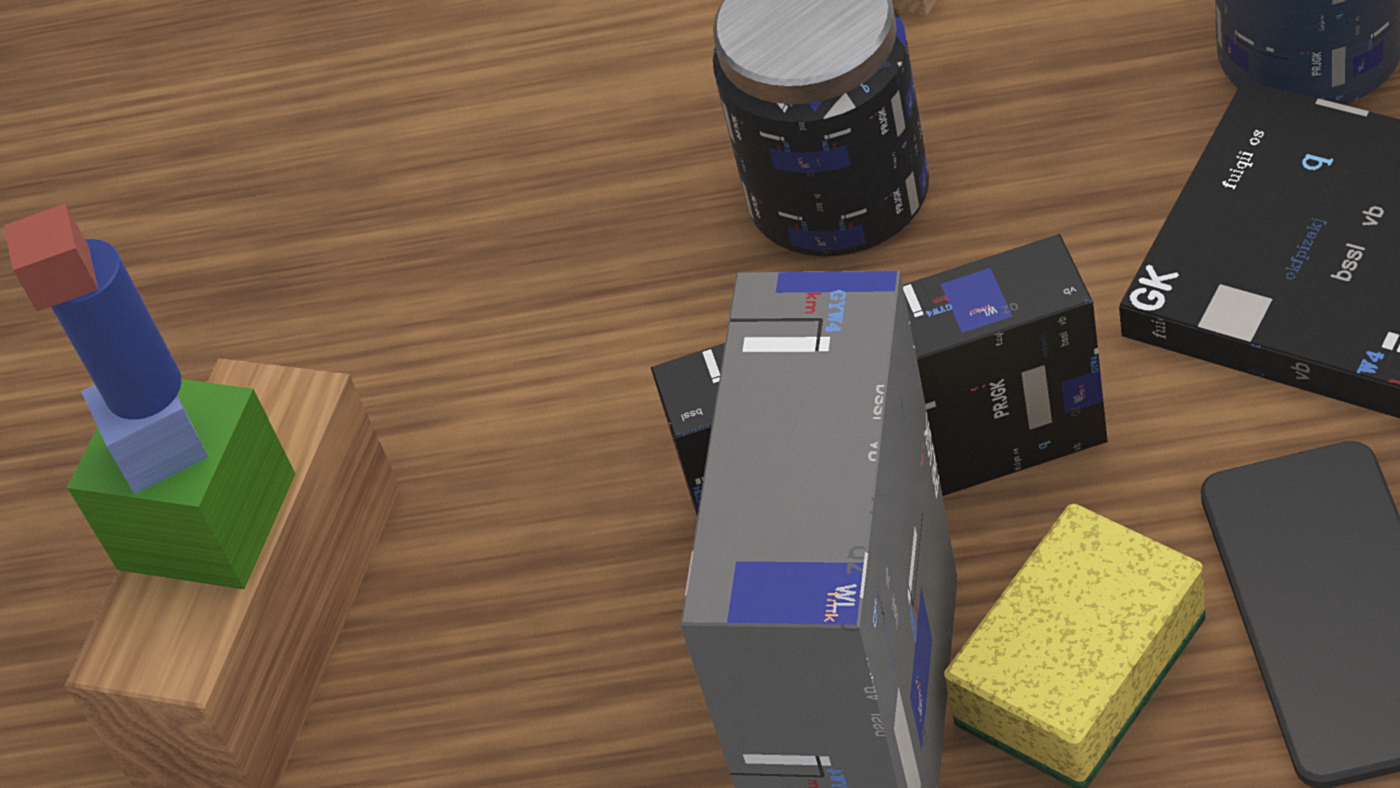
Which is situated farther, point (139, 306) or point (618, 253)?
point (618, 253)

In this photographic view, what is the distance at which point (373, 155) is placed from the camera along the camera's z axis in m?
1.31

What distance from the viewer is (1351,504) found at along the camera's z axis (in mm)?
1082

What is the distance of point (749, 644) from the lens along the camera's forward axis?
88.3 cm

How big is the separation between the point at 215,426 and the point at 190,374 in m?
0.21

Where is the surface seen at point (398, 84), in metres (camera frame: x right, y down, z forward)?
(-0.146, -0.149, 1.333)

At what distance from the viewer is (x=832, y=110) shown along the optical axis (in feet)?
3.75

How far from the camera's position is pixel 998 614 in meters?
1.04

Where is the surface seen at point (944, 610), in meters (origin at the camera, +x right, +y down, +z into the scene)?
(0.094, 0.083, 1.063)

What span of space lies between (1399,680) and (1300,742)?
0.04 metres

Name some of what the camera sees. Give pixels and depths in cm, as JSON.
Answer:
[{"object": "block", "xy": [196, 502], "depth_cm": 101.8}, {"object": "jar", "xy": [821, 120], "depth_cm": 114.2}]

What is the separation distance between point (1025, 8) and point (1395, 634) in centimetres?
38.3

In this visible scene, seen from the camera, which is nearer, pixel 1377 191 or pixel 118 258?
pixel 118 258

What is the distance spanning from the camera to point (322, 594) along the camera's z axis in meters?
1.12

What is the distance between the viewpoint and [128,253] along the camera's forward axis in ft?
4.25

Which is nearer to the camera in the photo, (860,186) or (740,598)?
(740,598)

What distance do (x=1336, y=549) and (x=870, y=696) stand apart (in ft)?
0.85

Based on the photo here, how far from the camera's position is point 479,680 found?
1.11 meters
